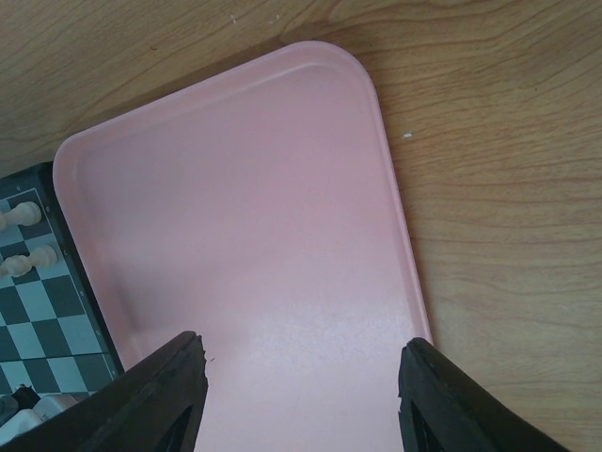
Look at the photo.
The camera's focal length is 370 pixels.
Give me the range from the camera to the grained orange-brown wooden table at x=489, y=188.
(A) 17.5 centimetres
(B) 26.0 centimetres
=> A
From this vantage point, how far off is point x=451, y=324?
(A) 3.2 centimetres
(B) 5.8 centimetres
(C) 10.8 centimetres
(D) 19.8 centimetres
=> D
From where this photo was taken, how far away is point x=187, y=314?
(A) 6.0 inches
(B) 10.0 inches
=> B
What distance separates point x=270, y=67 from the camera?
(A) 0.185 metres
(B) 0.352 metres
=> A
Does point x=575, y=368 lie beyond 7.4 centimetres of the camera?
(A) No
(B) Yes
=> B
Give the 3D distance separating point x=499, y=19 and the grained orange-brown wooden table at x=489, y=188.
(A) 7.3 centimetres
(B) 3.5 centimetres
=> A
